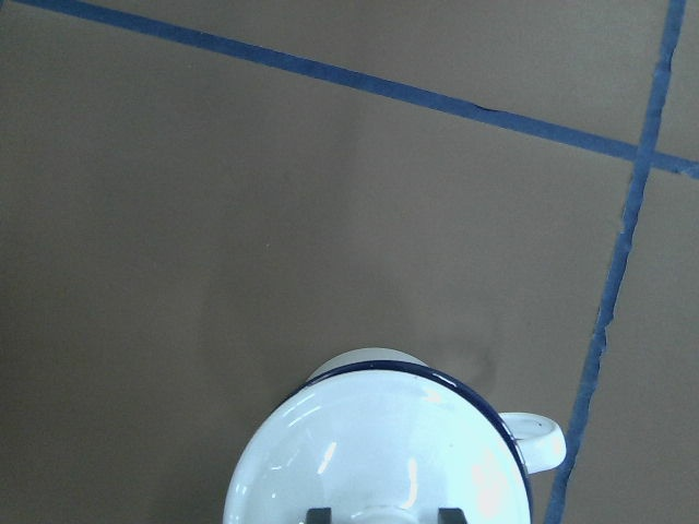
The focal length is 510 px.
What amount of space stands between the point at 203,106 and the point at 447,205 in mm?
154

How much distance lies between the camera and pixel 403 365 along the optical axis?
21.0 cm

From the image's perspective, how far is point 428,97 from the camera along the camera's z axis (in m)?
0.296

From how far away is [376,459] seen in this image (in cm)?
16.6

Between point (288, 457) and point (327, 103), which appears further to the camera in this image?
point (327, 103)

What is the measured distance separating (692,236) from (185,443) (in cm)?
31.4

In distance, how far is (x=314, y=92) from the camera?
29.7cm

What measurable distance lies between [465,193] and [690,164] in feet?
0.431

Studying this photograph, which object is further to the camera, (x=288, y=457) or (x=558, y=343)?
(x=558, y=343)

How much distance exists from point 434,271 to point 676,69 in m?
0.184

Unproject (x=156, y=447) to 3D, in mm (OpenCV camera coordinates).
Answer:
(-110, 105, 290)

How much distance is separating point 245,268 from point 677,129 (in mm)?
263

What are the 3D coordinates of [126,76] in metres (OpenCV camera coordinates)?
(-0.132, -0.111, 0.299)

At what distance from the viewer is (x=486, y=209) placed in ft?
0.960

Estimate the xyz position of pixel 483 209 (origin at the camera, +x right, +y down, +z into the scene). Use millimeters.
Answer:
(77, -32, 293)

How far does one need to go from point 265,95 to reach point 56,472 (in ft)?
0.817

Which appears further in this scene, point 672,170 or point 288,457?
point 672,170

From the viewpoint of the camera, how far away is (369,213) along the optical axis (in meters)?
0.293

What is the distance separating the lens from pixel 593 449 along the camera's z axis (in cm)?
28.7

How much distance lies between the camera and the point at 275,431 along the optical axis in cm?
17.6

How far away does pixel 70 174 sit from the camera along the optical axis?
0.974 ft
